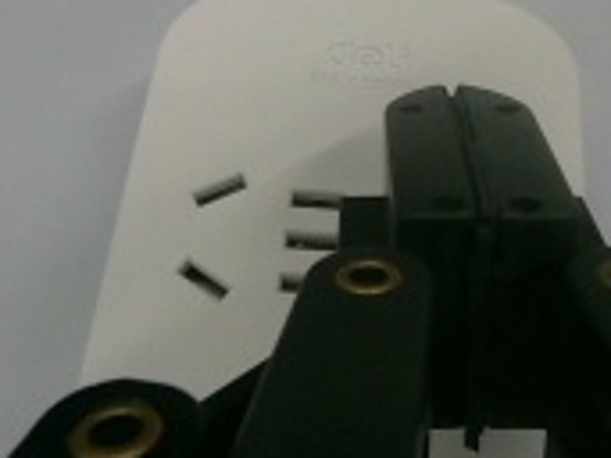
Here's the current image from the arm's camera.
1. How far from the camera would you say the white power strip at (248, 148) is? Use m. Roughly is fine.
roughly 0.12m
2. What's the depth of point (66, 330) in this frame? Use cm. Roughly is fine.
roughly 14cm
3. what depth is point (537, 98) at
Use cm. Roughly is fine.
roughly 12cm
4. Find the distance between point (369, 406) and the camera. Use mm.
roughly 61mm
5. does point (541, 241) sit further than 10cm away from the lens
no
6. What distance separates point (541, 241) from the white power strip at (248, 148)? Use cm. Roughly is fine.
roughly 6cm
